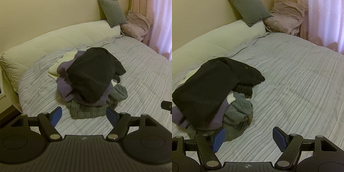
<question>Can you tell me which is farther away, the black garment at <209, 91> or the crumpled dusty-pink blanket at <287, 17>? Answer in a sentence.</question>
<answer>Ranking the black garment at <209, 91> and the crumpled dusty-pink blanket at <287, 17> by depth, the farther comes out as the crumpled dusty-pink blanket.</answer>
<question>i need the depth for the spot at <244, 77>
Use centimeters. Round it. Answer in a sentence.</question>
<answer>The camera depth at the spot at <244, 77> is 60cm.</answer>
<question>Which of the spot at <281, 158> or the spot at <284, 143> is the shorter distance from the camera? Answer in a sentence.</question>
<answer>The spot at <281, 158> and the spot at <284, 143> differ in depth, and the closer of them is the spot at <281, 158>.</answer>
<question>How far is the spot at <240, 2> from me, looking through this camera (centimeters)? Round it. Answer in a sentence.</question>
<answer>The spot at <240, 2> sits 96cm from the camera.</answer>
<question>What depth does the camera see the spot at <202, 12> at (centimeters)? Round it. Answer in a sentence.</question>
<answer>In camera coordinates, the spot at <202, 12> has a depth of 77cm.</answer>
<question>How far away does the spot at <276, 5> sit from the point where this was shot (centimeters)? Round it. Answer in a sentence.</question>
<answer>The distance from the camera to the spot at <276, 5> is 131cm.</answer>
